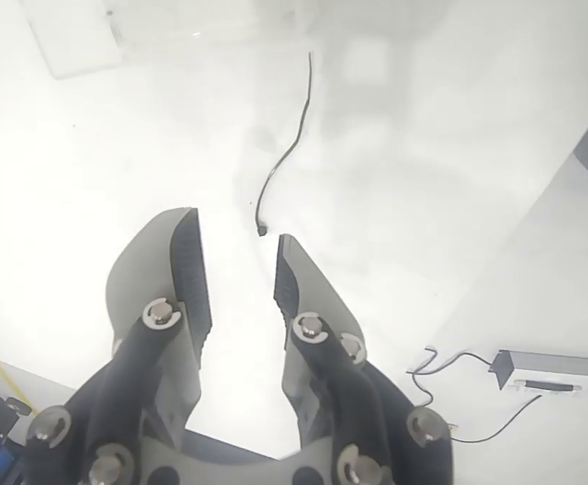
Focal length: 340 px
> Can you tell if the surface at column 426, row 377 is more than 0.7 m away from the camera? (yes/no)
Yes.
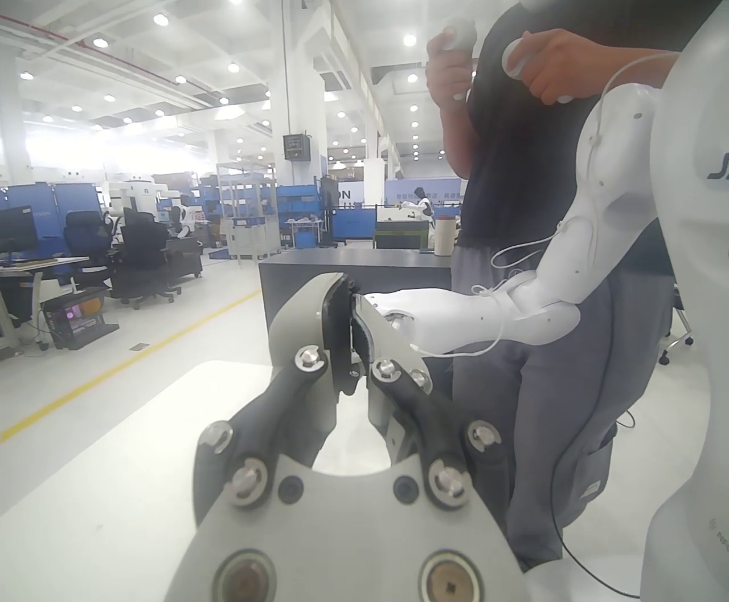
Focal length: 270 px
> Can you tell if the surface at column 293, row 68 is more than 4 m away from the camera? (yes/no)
Yes.
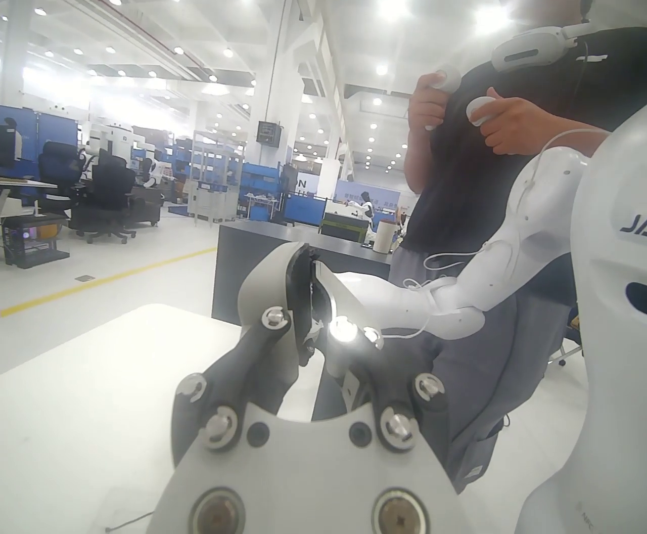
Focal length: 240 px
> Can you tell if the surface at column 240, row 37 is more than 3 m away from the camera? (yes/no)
Yes.
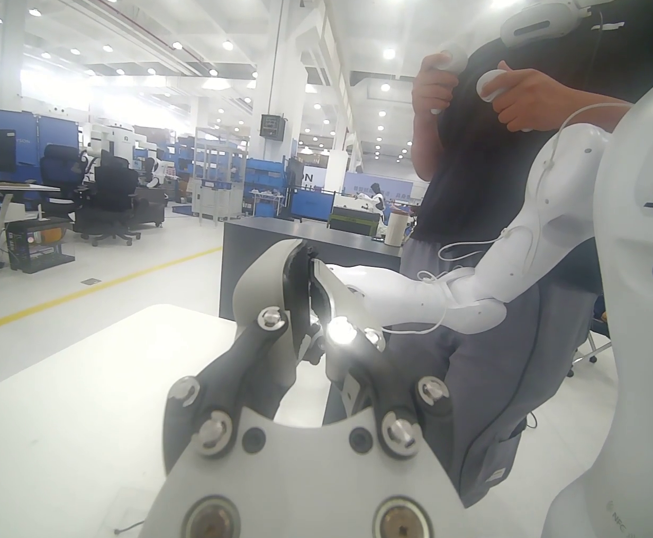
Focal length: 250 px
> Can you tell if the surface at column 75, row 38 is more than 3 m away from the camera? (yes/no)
Yes.
